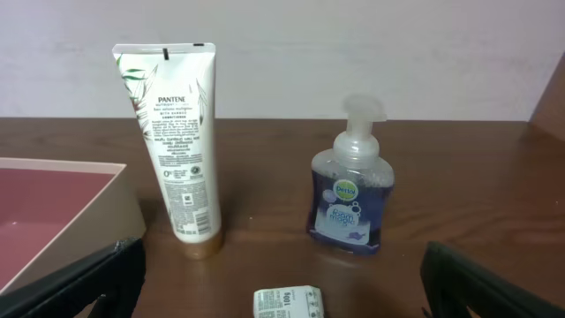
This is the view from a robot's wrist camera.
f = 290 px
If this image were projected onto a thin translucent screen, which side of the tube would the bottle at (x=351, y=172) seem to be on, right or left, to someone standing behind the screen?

Left.

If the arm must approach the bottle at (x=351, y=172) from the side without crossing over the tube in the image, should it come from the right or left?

Right.

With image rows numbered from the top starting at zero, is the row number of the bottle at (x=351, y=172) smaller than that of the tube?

No.

